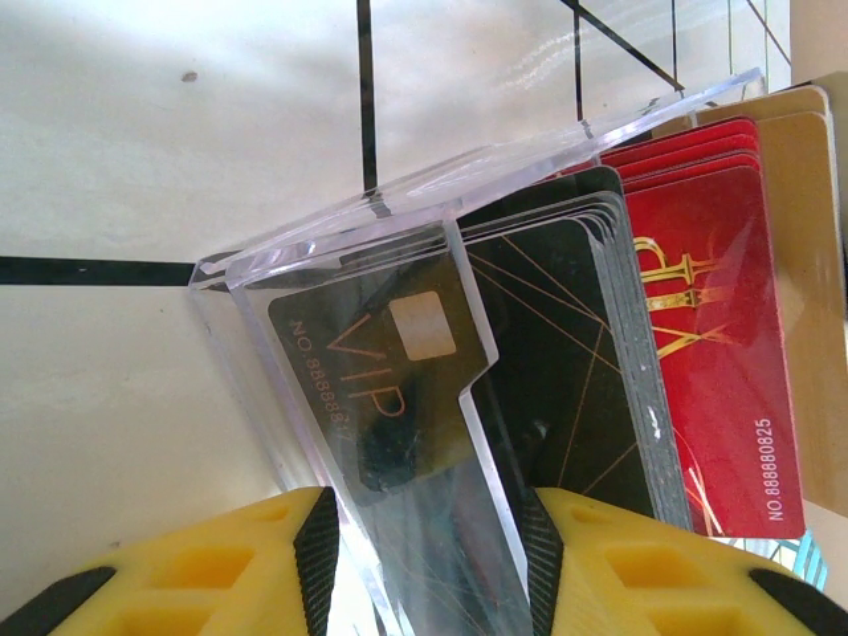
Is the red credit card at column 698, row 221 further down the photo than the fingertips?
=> no
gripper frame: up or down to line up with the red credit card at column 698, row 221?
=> up
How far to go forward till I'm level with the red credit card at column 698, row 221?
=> 1.3 inches
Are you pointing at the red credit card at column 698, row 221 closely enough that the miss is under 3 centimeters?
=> no
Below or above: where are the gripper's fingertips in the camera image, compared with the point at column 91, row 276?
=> below
